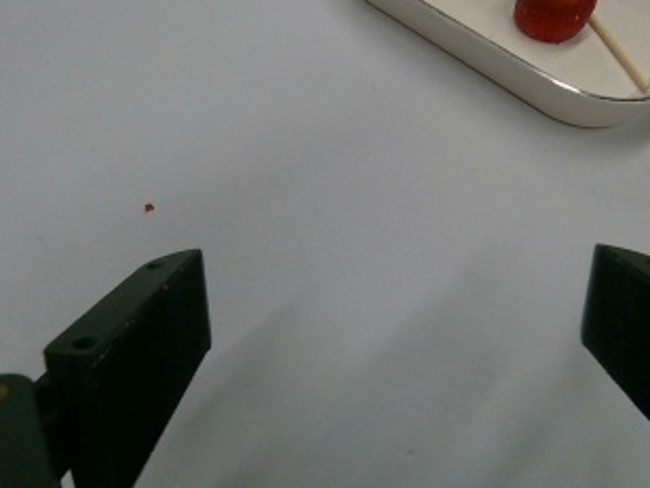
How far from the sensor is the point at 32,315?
0.419 ft

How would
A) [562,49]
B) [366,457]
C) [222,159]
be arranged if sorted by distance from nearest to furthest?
[366,457]
[222,159]
[562,49]

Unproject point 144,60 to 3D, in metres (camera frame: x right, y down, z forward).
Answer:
(-0.070, -0.072, 0.182)

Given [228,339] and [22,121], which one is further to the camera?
[22,121]

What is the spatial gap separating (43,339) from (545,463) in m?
0.130

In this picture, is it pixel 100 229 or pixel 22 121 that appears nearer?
pixel 100 229

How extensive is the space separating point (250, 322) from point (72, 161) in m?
0.086

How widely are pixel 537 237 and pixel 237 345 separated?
9.4 cm

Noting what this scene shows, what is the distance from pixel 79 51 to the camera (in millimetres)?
185

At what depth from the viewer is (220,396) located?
11.5cm

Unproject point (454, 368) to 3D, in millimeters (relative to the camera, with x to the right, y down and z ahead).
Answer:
(34, 32, 117)

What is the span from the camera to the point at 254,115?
16.5 centimetres

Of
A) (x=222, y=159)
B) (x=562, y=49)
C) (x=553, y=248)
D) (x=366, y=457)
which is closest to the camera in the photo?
(x=366, y=457)

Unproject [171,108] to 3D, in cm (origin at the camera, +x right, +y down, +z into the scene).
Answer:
(-5.5, -4.9, 16.8)

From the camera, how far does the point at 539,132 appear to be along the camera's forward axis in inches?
6.26

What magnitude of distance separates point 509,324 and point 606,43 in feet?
0.442

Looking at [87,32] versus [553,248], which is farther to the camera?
[87,32]

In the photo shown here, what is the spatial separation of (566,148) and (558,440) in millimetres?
97

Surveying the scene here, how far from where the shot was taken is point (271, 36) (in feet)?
0.618

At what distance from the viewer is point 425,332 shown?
0.401 feet

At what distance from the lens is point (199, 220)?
0.143 m

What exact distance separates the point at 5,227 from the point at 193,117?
68 mm

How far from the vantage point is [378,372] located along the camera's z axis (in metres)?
0.117
